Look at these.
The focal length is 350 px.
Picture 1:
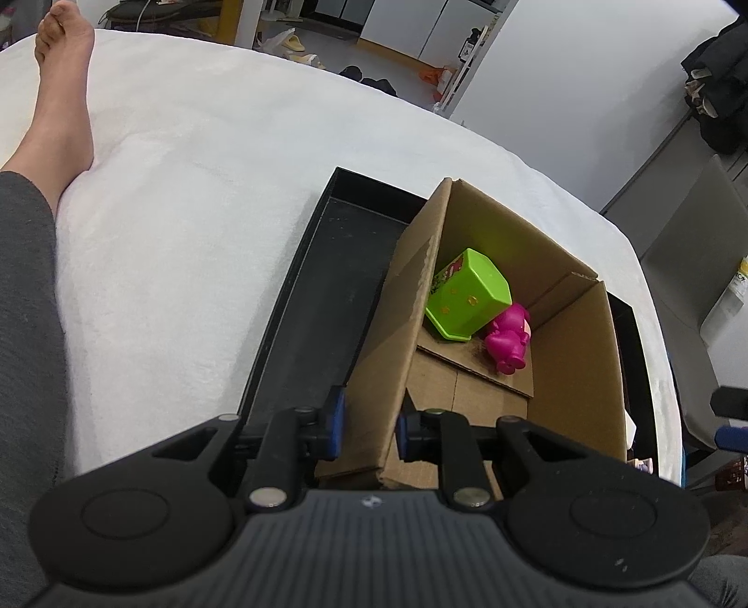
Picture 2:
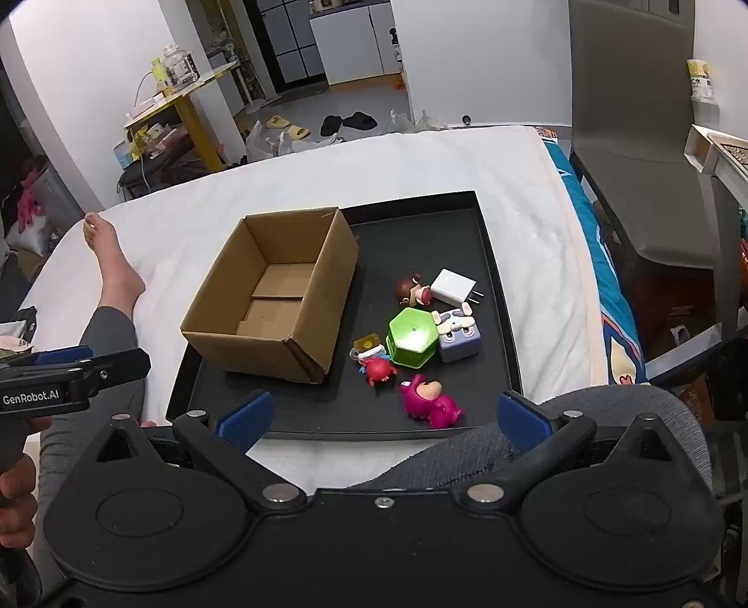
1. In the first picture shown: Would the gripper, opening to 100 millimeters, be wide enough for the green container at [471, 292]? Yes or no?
Yes
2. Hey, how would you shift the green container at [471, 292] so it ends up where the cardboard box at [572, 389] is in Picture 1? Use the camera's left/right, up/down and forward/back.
77 millimeters right / 68 millimeters down / 11 millimeters back
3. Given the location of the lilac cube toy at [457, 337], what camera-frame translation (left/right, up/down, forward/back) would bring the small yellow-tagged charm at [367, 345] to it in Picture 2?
93 millimeters right / 11 millimeters up / 31 millimeters back
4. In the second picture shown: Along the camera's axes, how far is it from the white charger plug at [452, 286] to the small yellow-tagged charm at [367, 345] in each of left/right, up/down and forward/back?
100 millimeters left / 68 millimeters down / 28 millimeters back
